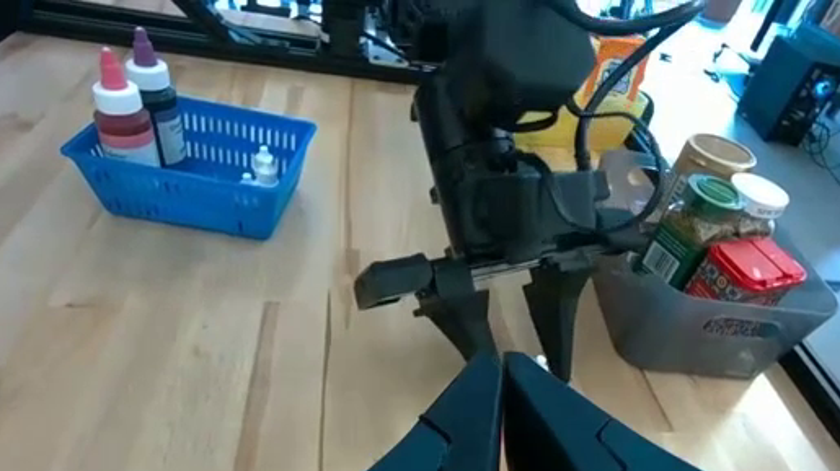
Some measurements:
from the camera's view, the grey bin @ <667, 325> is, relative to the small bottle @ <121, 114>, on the right.
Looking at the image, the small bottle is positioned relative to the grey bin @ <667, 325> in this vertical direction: up.
